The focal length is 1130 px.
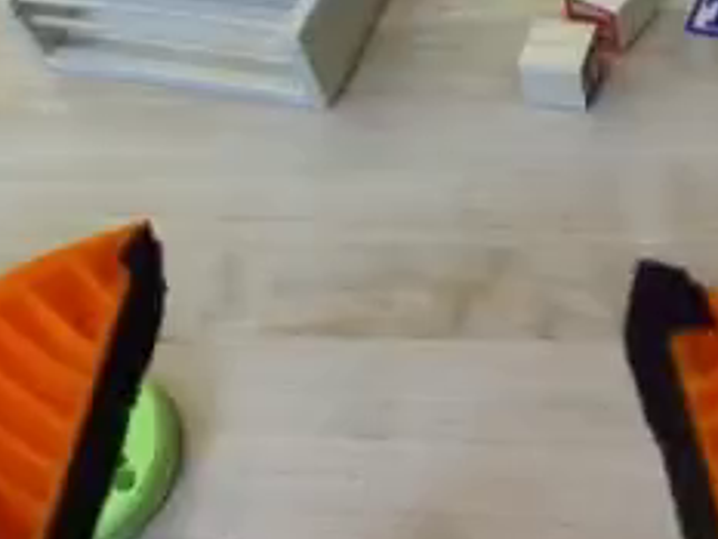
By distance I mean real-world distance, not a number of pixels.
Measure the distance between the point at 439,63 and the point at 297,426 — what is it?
202 millimetres

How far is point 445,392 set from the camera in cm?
46.9

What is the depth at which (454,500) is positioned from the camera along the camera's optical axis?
17.48 inches

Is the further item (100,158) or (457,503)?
(100,158)

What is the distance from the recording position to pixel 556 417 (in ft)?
1.480

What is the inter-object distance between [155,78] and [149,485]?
23.5cm

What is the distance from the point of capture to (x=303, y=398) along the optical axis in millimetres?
484

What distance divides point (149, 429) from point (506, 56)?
24.9cm

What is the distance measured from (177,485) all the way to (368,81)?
22.2 centimetres

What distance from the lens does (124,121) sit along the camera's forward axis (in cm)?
59.9

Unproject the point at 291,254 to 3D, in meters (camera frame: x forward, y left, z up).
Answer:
(0.525, 0.031, 0.007)

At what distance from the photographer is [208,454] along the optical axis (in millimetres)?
482

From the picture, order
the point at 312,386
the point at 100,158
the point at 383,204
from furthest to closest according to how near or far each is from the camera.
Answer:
the point at 100,158, the point at 383,204, the point at 312,386

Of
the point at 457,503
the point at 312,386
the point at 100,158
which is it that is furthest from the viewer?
the point at 100,158

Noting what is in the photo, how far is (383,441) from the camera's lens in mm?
465

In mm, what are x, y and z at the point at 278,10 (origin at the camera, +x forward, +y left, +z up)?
(560, 40, 130)

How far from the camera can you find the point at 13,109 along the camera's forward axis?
0.625m

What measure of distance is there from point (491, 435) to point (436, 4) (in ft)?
0.803

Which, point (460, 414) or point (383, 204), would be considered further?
point (383, 204)

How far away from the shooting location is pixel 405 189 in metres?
0.529

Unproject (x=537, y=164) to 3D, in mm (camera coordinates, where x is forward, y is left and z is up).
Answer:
(516, -82, 49)

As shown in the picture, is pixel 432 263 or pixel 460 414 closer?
pixel 460 414

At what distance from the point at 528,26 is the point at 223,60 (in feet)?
0.524
